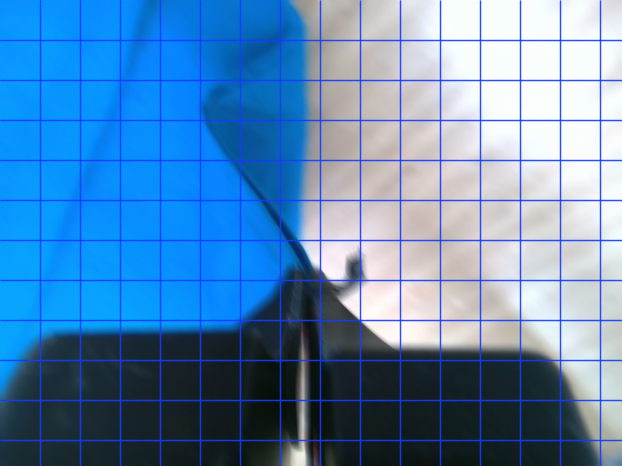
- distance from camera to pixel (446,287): 22.3 cm
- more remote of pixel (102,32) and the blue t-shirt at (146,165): the blue t-shirt at (146,165)
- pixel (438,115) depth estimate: 17.7 cm
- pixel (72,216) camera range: 22.4 cm
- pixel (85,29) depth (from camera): 17.1 cm
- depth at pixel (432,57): 16.5 cm
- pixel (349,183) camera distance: 19.8 cm
